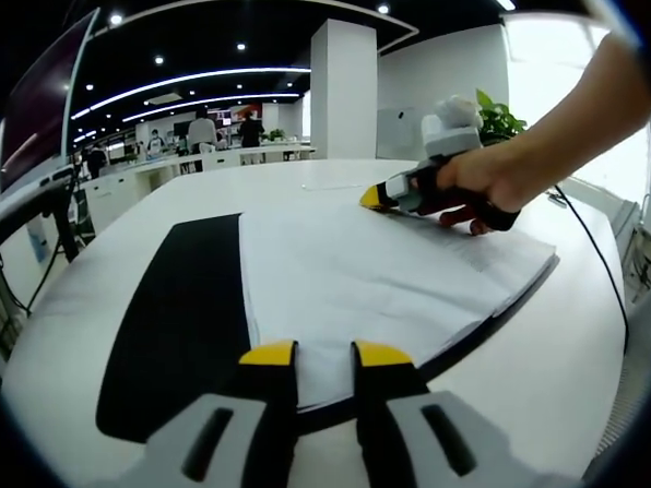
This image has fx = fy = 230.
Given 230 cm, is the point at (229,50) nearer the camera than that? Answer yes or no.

no

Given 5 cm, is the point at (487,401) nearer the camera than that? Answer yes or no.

no

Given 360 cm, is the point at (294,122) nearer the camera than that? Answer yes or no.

no

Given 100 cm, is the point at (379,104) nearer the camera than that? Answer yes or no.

no

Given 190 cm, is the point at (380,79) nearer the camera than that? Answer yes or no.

no

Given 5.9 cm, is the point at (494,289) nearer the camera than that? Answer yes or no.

no

